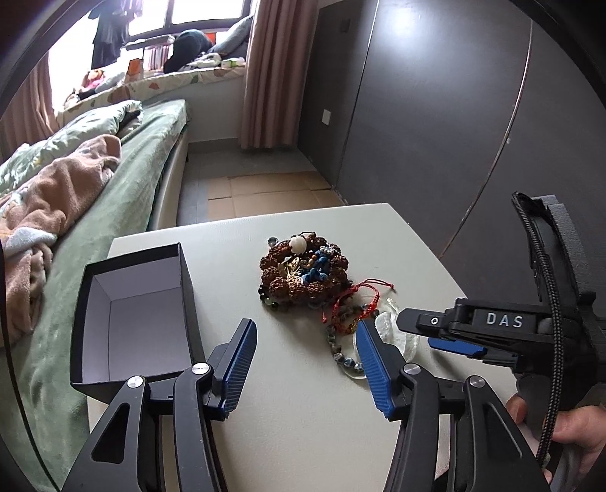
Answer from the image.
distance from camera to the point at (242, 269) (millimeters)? Approximately 242 millimeters.
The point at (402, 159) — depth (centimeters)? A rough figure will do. 73 centimeters.
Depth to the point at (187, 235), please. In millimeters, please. 264 millimeters.
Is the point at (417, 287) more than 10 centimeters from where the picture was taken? Yes.
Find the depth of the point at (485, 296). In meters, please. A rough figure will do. About 0.50 meters.
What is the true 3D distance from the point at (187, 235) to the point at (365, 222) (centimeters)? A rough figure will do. Straight line: 24 centimeters.
